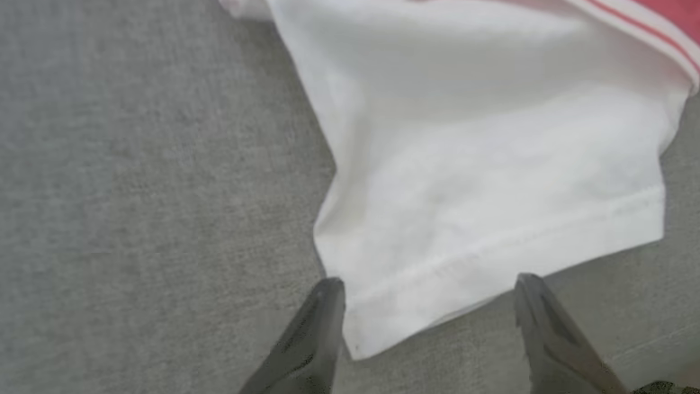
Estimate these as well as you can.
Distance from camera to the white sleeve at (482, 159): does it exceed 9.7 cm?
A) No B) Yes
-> B
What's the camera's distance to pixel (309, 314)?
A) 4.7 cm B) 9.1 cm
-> B
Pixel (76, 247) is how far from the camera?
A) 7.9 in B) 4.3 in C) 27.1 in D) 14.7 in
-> B
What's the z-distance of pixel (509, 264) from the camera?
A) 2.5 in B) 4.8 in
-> B
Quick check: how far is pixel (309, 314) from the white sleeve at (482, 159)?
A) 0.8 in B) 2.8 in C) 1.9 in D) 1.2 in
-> B
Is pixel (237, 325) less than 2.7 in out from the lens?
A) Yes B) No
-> B
